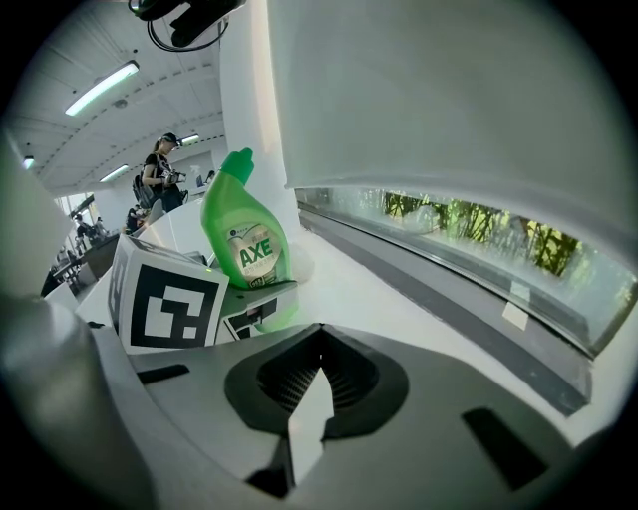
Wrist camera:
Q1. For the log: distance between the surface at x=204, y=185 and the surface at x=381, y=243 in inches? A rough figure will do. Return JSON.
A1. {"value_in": 59}

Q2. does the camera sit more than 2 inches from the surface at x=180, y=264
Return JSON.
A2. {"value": true}

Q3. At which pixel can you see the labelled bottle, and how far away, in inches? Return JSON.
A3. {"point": [245, 239], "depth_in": 6}

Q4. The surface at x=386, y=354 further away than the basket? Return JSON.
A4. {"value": null}

